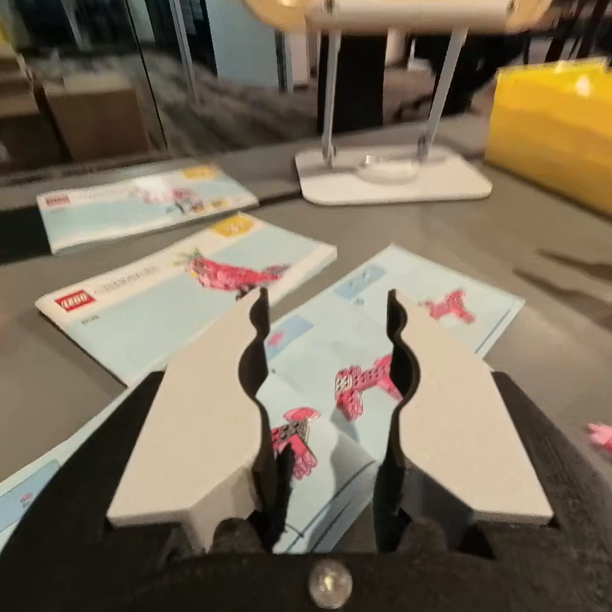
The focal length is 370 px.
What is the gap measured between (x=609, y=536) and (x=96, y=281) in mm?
331

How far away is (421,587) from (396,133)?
0.657m

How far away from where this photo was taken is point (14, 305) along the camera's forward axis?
293mm

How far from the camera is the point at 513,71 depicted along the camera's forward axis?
455 mm

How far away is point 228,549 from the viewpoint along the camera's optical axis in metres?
0.055

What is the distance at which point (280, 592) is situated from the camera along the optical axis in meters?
0.047

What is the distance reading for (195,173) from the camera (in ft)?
1.580

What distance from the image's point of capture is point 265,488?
73mm

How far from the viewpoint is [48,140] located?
8.140 ft

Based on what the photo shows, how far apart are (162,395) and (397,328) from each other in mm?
77

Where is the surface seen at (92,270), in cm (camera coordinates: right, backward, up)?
(-17.3, -32.5, 2.7)

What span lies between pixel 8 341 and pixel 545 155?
0.550 metres

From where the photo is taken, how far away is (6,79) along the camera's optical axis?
7.747 feet

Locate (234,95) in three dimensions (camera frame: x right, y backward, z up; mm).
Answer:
(-652, -3811, 2011)

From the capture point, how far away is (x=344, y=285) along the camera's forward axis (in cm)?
30.1

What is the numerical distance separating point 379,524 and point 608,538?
0.127 meters

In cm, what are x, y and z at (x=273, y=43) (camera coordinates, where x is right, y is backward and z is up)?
(-26.9, -381.7, 251.8)
